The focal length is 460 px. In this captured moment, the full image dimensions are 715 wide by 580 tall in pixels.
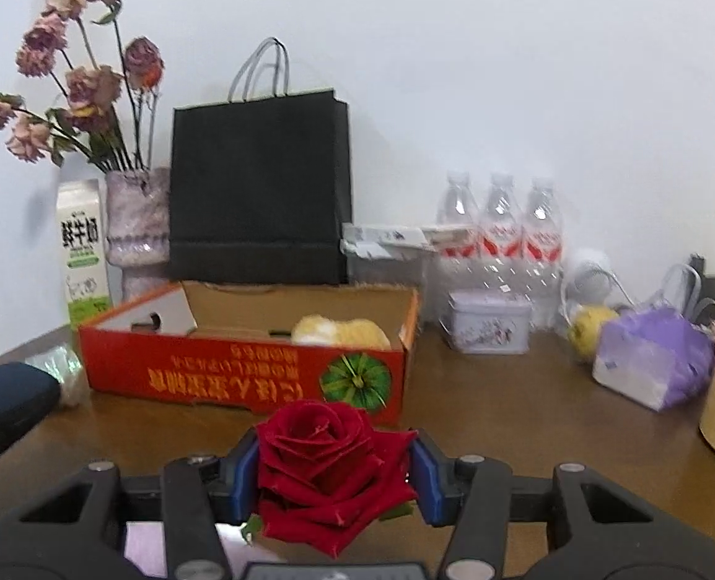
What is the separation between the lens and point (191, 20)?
658 mm

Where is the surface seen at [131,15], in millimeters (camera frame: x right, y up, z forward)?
(-408, 523, 669)

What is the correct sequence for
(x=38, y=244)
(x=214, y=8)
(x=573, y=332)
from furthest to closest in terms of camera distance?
(x=38, y=244), (x=214, y=8), (x=573, y=332)

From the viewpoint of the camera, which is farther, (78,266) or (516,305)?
(78,266)

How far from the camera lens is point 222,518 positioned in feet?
0.288

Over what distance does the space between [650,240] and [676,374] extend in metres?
0.321

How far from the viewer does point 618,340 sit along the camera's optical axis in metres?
0.422

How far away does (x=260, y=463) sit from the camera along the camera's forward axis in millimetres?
113

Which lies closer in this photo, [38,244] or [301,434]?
[301,434]

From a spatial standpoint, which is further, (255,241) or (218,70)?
(218,70)

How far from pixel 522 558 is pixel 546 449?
0.433 ft

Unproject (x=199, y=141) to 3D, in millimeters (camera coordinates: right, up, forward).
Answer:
(-217, 211, 595)

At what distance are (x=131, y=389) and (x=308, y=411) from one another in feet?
1.162

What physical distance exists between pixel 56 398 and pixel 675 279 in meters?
0.793

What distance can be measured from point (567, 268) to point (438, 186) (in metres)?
0.220

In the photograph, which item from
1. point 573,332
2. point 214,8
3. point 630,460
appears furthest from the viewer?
point 214,8

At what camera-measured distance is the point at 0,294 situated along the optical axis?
2.769ft

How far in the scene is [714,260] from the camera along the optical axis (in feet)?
1.948

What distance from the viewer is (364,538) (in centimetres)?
23.7

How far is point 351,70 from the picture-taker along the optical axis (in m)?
0.642

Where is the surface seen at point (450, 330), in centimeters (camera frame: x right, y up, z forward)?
(11.5, -5.0, 56.4)

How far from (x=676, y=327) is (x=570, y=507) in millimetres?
466

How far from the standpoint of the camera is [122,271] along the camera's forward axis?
65.9 centimetres
